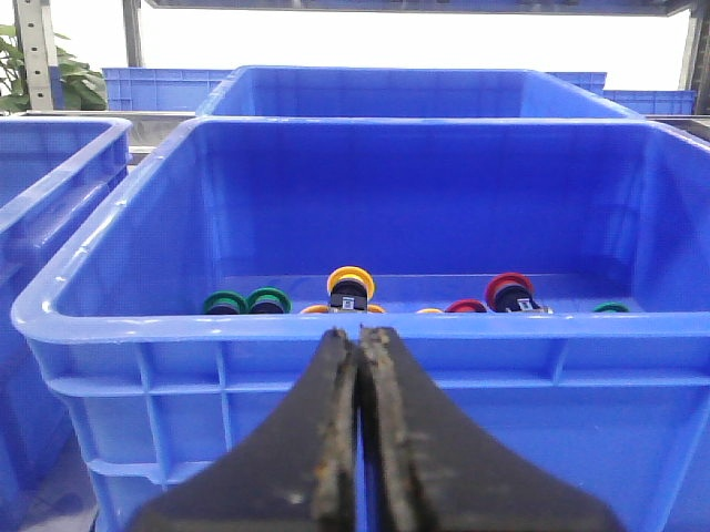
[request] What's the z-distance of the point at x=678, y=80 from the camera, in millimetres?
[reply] 2052 millimetres
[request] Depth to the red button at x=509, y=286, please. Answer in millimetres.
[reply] 430 millimetres
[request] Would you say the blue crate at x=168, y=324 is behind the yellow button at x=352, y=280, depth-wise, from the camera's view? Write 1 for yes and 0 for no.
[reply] 0
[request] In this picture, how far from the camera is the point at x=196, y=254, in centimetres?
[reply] 45.0 centimetres
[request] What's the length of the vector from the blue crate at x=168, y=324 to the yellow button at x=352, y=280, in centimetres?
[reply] 23.2 centimetres
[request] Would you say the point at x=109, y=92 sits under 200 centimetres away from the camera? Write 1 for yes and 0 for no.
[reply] 1
